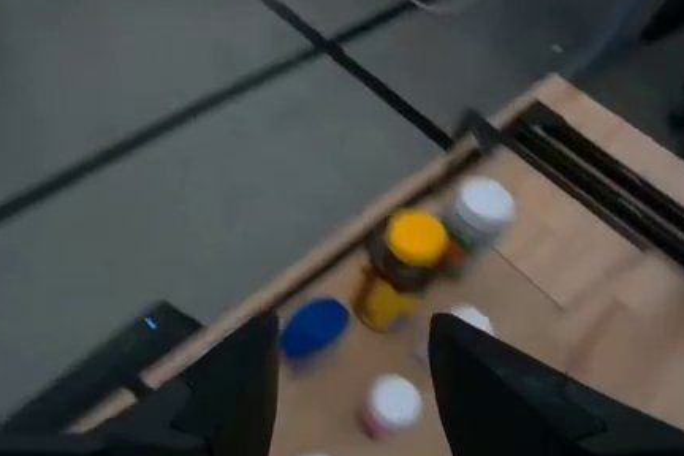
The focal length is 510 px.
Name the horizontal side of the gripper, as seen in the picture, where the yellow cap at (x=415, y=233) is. right
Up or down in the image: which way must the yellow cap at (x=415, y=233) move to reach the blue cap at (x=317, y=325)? down
